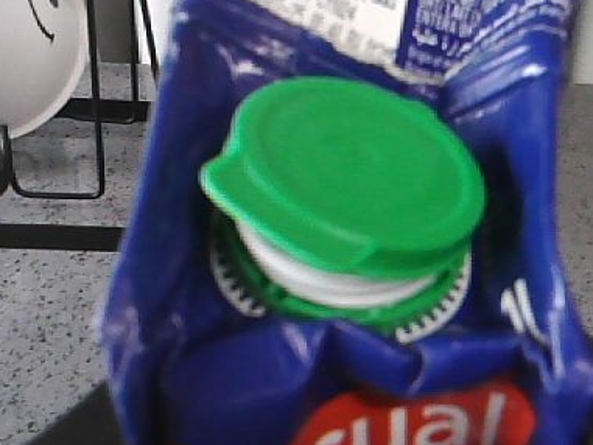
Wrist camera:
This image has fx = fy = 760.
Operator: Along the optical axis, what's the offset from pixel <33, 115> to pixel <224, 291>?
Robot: roughly -26.5 centimeters
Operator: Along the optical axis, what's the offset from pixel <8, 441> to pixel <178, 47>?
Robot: roughly -20.9 centimeters
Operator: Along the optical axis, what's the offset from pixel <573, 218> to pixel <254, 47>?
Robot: roughly -30.9 centimeters
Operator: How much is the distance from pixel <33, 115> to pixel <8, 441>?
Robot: roughly 13.4 centimeters
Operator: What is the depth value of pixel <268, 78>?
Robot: roughly 9.3 centimeters
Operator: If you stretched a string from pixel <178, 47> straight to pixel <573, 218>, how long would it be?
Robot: roughly 35.4 centimeters
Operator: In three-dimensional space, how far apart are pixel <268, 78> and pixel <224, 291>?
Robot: roughly 2.8 centimeters
